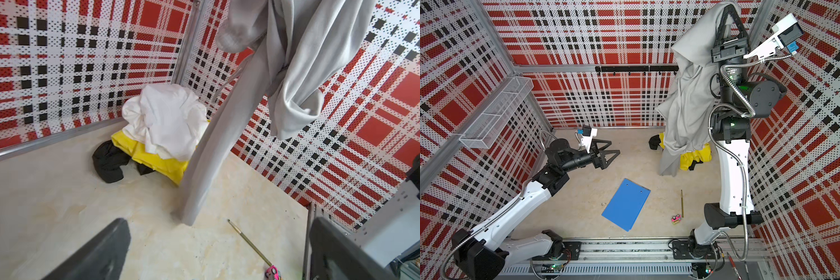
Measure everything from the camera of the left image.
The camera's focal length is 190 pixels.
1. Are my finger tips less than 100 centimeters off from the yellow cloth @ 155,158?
yep
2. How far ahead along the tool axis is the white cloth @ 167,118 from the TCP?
39.9 centimeters from the fingertips.
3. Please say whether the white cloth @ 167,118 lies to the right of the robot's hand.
nope
